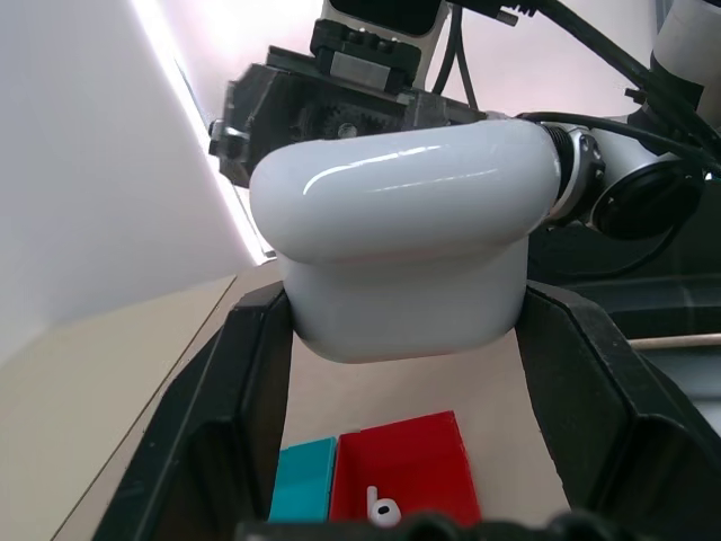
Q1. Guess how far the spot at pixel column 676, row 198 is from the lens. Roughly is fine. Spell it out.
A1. Eleven inches.

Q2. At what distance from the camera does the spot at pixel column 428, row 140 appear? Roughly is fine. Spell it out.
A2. Three inches.

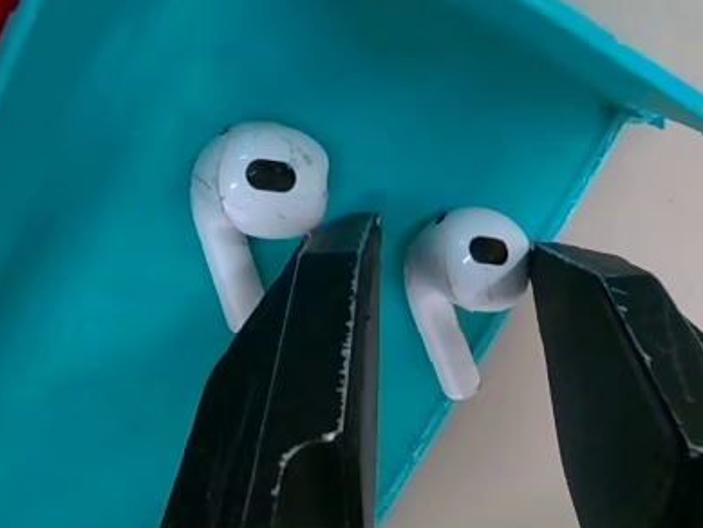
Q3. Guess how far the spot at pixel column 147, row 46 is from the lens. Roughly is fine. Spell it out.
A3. Four inches.

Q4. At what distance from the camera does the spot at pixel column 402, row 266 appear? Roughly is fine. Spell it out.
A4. Five inches.

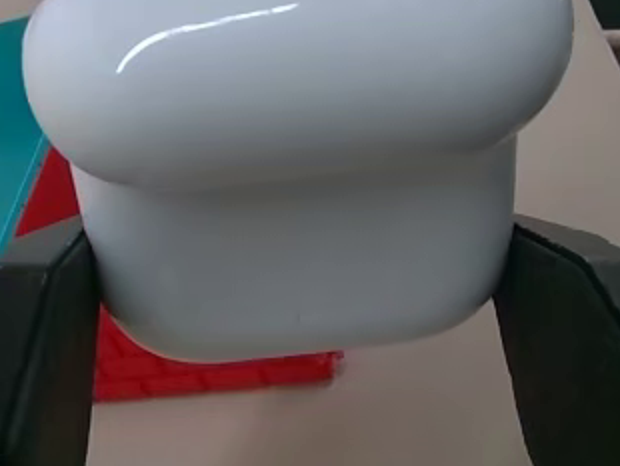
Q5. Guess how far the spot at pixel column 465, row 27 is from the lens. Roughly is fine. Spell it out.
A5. Three inches.

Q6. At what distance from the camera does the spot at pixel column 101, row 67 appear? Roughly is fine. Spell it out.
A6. Three inches.

